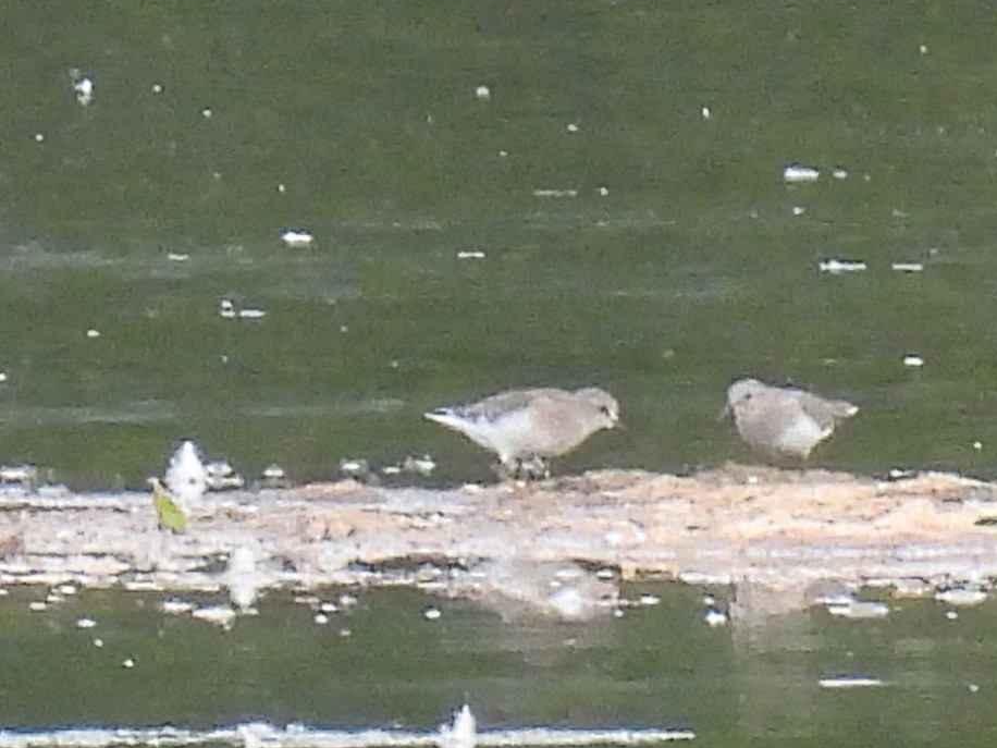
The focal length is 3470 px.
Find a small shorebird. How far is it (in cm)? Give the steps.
Position in the image: (531, 425)
Edge pixels: (427, 418), (618, 417)
Apparent size = √((618 − 427)² + (418 − 417)²) = 191 px
Real size ≈ 13.5 cm
Distance from the camera = focal length × real size ÷ apparent size = 3470 × 13.5 ÷ 191 = 245.3 cm
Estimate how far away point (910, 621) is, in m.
2.42
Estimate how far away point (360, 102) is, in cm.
265.5
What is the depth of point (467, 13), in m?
2.70
